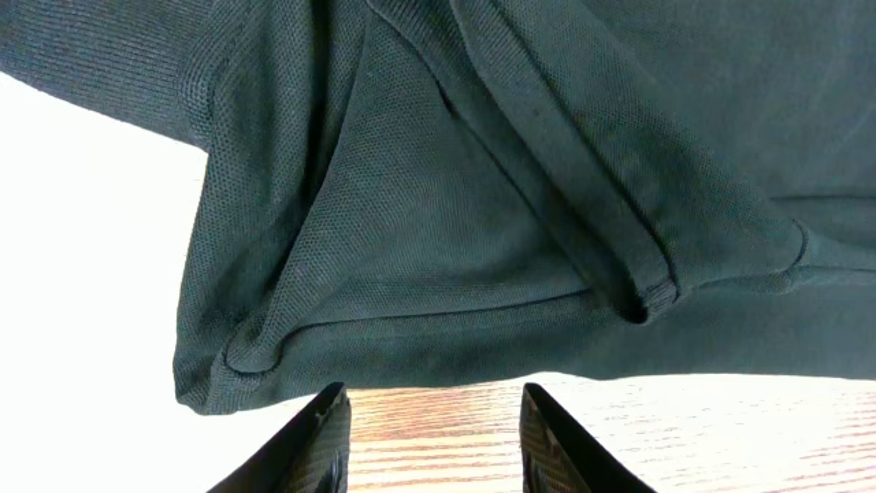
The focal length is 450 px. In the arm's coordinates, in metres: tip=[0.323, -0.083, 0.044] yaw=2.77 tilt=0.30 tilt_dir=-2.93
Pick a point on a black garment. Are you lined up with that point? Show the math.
Black garment: at (534, 185)
Spot straight below the gripper: (395, 306)
Offset right in the picture: about 0.047 m
Offset up in the picture: about 0.037 m
Picture right, in the arm's axes = (cos(yaw), sin(yaw)) = (cos(2.77), sin(2.77)) = (-0.932, 0.363)
Picture up, in the arm's axes = (-sin(yaw), cos(yaw)) = (-0.363, -0.932)
Move = offset right * picture right + offset up * picture up = 0.047 * (-0.932, 0.363) + 0.037 * (-0.363, -0.932) = (-0.057, -0.017) m
Target = tip + move = (0.323, -0.083) + (-0.057, -0.017) = (0.266, -0.100) m
Length of the move = sqrt((-0.057)^2 + (-0.017)^2) = 0.059 m
Lined up (within 0.02 m)? 0.059 >= 0.02, so no
